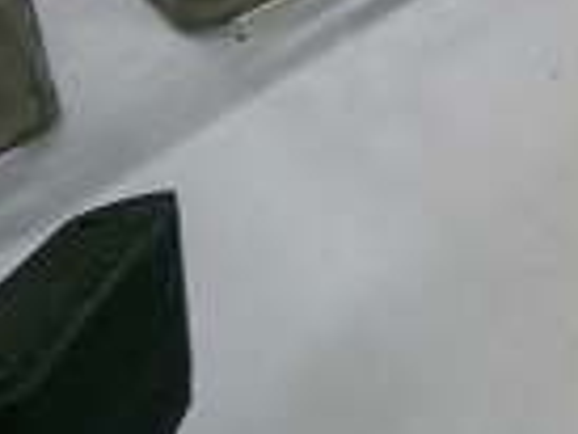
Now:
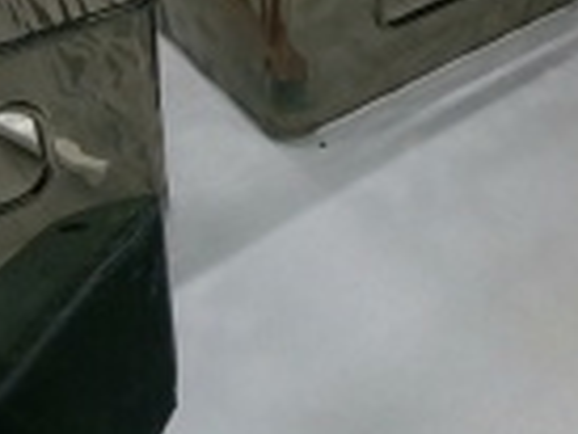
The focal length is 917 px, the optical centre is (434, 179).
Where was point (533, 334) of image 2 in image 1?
[481, 252]
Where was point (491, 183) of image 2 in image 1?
[435, 76]
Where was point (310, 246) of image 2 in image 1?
[226, 157]
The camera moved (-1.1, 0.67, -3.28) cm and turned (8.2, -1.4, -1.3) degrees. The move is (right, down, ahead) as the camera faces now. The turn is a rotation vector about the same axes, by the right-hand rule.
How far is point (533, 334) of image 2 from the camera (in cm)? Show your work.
Match in image 1: (481, 252)
Lens distortion: small
Corrected for the turn = (481, 252) rotated by (-8.2, 1.4, 1.3) degrees = (502, 388)
Shift in y = 388 - 334 = 54 px
Pixels from centre = 388 - 179 = 209 px
Depth = (focal length · move down - pixels from centre · move ahead) / shift = (917 · 0.67 - 209 · (-3.28)) / 54 = (614.39 - (-685.52)) / 54 = 1299.91 / 54 = 24.1 cm
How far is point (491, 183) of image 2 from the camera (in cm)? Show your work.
Match in image 1: (435, 76)
Lens distortion: small
Corrected for the turn = (435, 76) rotated by (-8.2, 1.4, 1.3) degrees = (458, 208)
Shift in x = 458 - 491 = -33 px
Pixels from centre = 458 - 434 = 24 px
Depth = (focal length · move right - pixels from centre · move ahead) / shift = (917 · (-1.1) - 24 · (-3.28)) / (-33) = (-1008.7 - (-78.72)) / (-33) = -929.98 / (-33) = 28.2 cm
